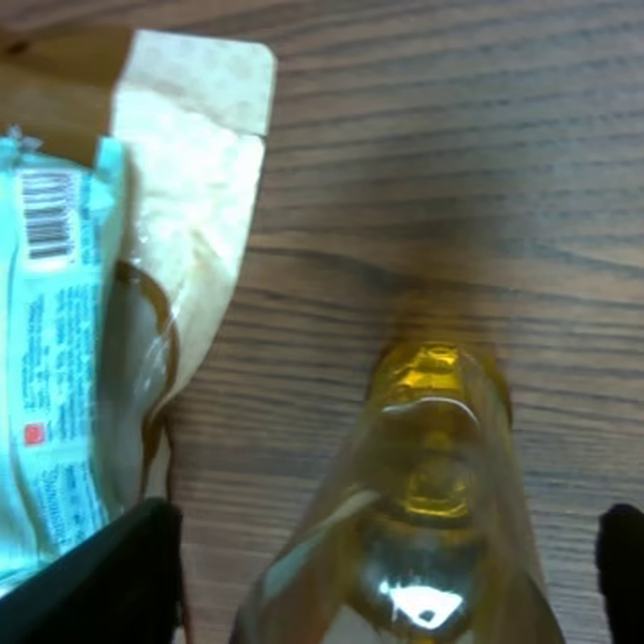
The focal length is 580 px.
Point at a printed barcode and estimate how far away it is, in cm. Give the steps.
Location: (49, 194)
Edges: (24, 217), (77, 217)
Apparent size = 77 - 24 = 53 px
True size ≈ 1.4 cm
Distance = focal length · true size / apparent size = 580 · 1.4 / 53 = 15.3 cm
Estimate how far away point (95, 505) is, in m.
0.151
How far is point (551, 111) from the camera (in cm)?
17.1
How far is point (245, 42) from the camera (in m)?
0.176
